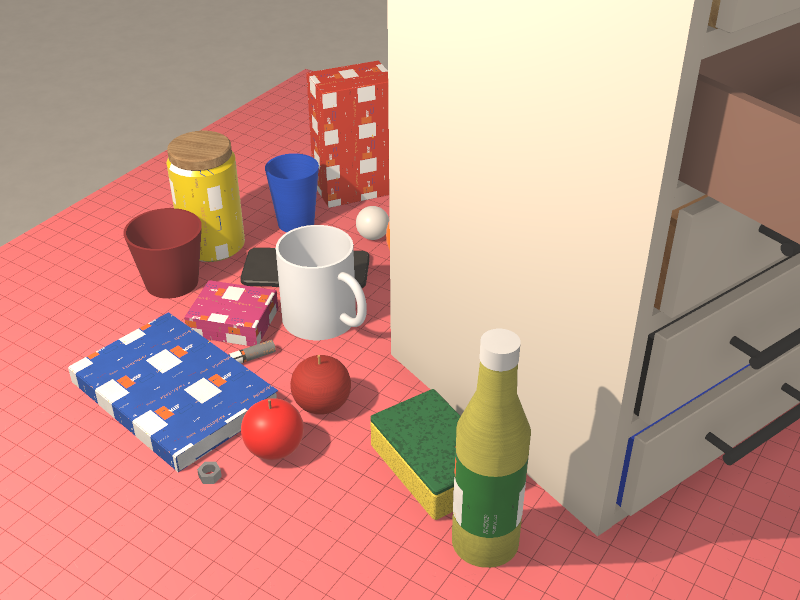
<question>Check which of the mug seen at (318, 289) and the box seen at (350, 131) is farther from the camera.</question>
<answer>The box.</answer>
<question>Camera distance of the jar seen at (208, 190)? No need to be exact.</question>
<answer>About 1.17 m.</answer>
<question>How far off is the surface at (693, 228) from whoever took this picture? No need to be exact.</question>
<answer>About 0.71 m.</answer>
<question>Compute the depth of the battery seen at (254, 352) in camera coordinates. No need to be exact.</question>
<answer>About 1.08 m.</answer>
